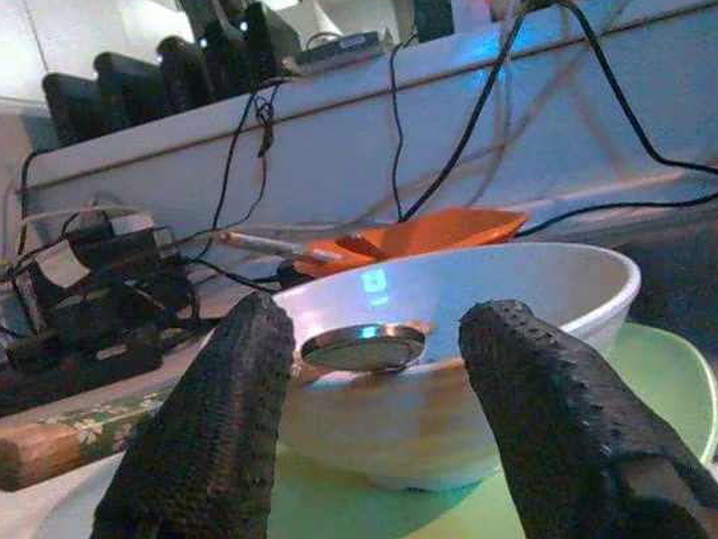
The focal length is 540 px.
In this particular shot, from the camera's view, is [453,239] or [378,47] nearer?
[453,239]

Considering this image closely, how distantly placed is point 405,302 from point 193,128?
1.602ft

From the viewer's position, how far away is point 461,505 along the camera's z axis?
0.162 metres

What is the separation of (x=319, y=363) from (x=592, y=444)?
93 millimetres

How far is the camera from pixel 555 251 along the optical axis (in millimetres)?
221

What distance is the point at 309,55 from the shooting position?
574mm

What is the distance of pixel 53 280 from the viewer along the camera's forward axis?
21.75 inches

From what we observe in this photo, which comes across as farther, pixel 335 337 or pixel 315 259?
pixel 315 259

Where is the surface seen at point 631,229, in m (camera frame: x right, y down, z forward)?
(0.248, -0.037, 0.500)

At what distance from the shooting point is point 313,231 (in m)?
0.642

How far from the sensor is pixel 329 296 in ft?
0.807

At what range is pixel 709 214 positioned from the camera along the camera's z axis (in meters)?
0.492

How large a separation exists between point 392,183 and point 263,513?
22.19 inches

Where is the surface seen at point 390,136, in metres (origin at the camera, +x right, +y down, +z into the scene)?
(0.035, -0.148, 0.605)

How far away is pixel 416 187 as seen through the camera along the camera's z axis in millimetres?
612

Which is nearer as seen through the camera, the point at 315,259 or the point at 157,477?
the point at 157,477

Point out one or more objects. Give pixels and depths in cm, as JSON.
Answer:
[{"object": "bowl", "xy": [421, 416], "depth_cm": 13.8}]

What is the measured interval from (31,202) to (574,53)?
688 millimetres
